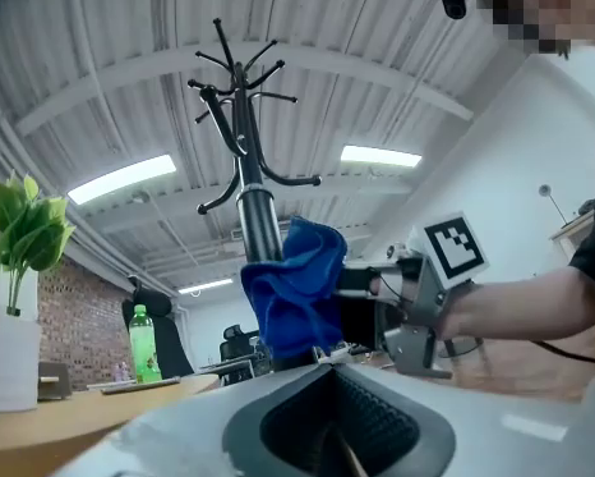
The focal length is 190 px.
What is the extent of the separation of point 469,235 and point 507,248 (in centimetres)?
323.0

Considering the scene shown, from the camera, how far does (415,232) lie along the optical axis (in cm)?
15.8

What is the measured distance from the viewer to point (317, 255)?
16.8 centimetres

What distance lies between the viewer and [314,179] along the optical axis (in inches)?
14.77

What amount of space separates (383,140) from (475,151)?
142.6 centimetres

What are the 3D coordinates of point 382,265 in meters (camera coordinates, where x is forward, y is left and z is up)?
(0.162, -0.077, -0.023)

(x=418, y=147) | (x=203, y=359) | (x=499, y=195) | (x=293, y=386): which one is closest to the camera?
(x=293, y=386)

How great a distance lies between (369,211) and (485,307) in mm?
4653

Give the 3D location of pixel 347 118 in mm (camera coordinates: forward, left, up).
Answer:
(2261, -595, 1567)

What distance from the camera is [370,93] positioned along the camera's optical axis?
6.536 ft

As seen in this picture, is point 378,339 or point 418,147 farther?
point 418,147

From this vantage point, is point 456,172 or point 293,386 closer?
point 293,386

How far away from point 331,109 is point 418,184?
2.26 meters

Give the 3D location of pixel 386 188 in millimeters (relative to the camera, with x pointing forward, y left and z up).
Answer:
(3217, -1565, 940)

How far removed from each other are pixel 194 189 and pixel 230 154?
743 millimetres

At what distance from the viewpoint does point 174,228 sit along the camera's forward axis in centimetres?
311.1

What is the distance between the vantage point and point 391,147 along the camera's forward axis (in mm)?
2798

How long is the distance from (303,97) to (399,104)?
128.9cm

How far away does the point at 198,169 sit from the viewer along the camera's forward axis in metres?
2.38

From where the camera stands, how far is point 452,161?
246.4cm

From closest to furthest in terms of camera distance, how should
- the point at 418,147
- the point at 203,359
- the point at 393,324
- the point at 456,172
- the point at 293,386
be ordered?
the point at 293,386
the point at 393,324
the point at 456,172
the point at 418,147
the point at 203,359

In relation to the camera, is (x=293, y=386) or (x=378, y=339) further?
(x=378, y=339)

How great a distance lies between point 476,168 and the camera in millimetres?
2093
